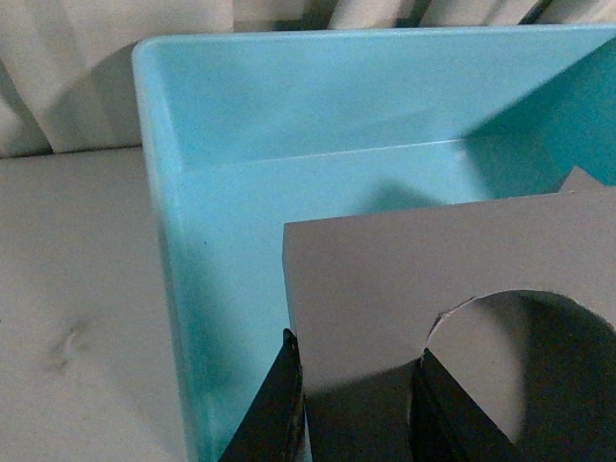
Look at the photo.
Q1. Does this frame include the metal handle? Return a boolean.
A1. false

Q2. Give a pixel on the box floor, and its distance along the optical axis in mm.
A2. column 277, row 193, 308 millimeters

